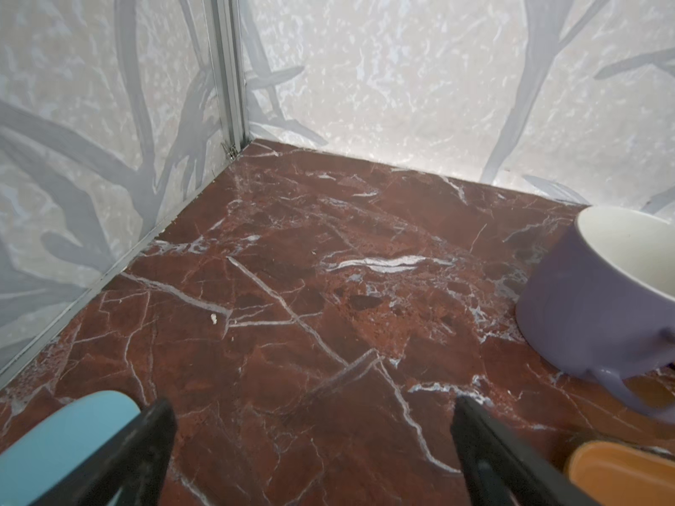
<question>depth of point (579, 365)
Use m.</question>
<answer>0.210 m</answer>
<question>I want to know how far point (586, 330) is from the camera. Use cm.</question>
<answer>19.4 cm</answer>
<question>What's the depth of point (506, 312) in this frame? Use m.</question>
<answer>0.255 m</answer>
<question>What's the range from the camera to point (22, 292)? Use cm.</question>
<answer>21.2 cm</answer>
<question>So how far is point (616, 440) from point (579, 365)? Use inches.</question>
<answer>1.7 in</answer>
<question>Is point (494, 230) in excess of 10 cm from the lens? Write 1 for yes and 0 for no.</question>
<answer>1</answer>
